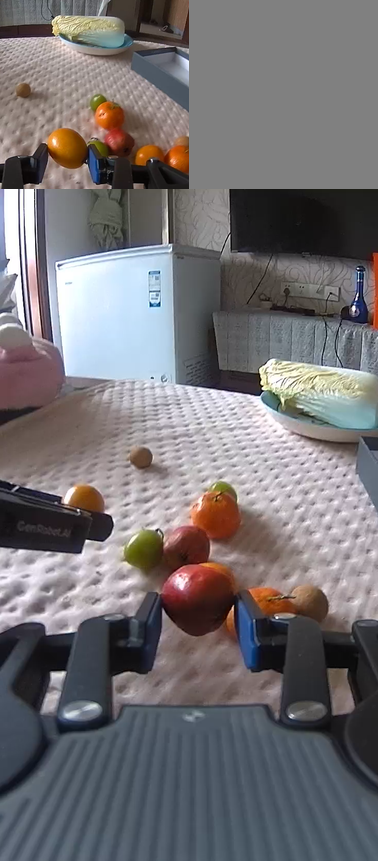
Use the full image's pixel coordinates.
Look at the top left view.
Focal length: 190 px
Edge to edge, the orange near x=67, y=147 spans 3.4 centimeters.
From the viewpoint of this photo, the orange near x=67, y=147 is 13.7 centimeters away.
